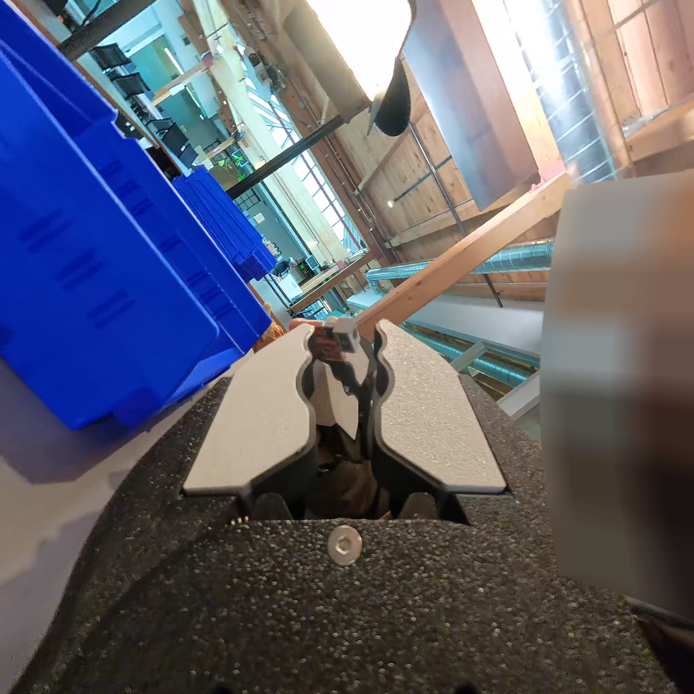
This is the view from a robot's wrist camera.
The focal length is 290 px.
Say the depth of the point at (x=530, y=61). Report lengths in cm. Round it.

~147 cm

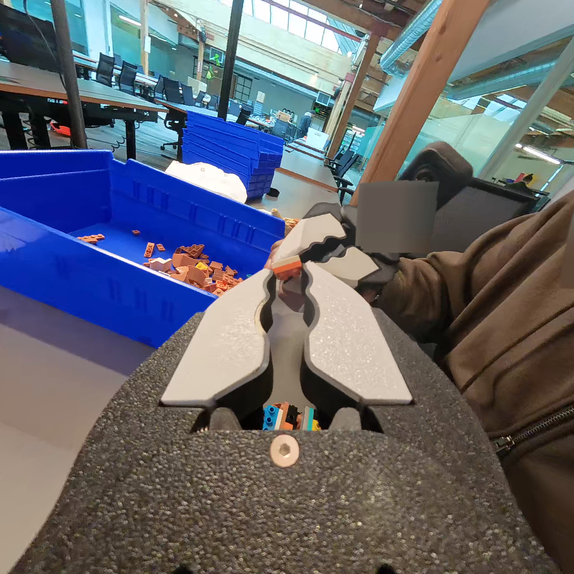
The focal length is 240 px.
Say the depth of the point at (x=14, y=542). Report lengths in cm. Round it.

~13 cm

